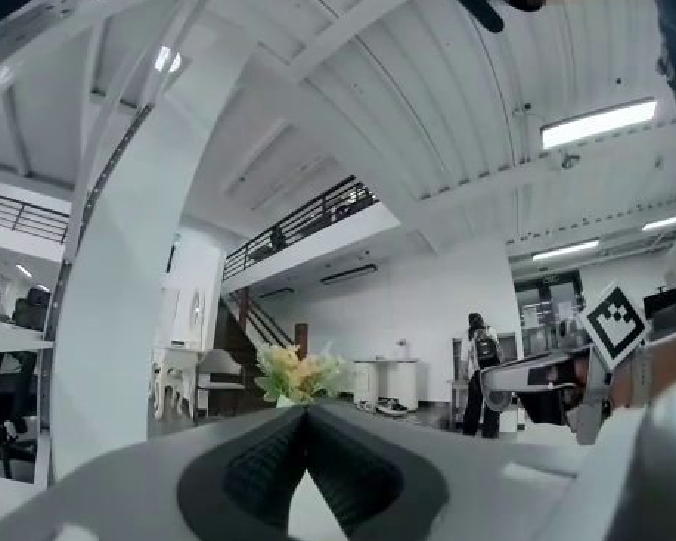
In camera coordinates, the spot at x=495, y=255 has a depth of 123.4 in.
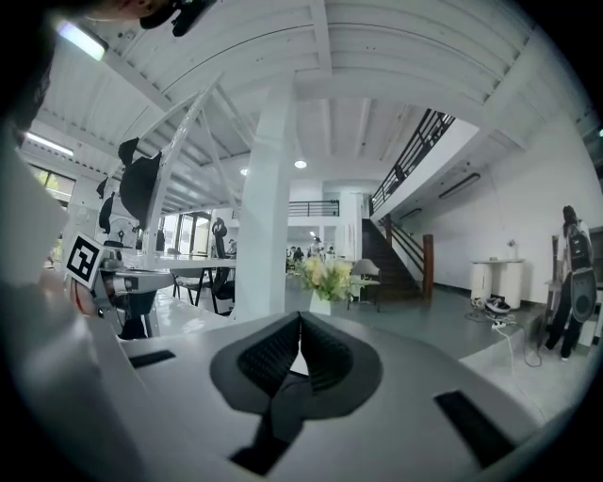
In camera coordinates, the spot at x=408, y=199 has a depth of 123.7 in.
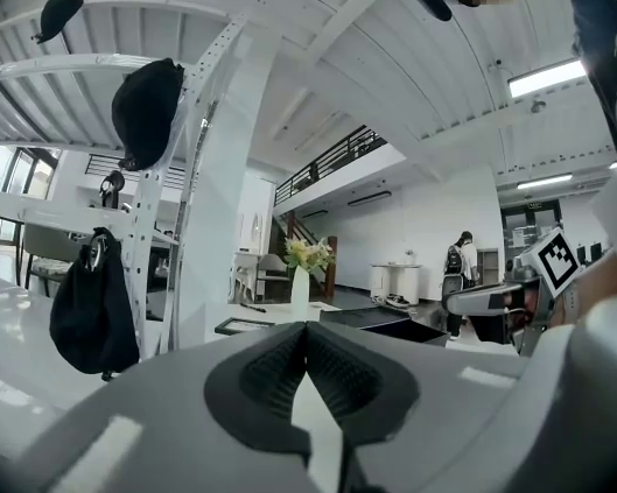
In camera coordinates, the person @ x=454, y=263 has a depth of 82.5 in.
